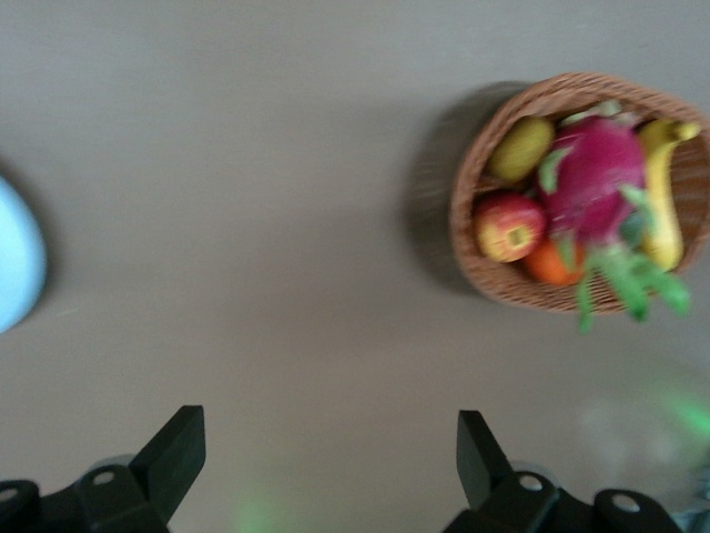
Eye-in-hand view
[request] Suppose a toy car drives from the red apple straight to the photo's right side. Does it have to cross the middle of the photo?
[reply] no
[request] Facing the same way as the lens, would the red apple be off to your left or right?
[reply] right
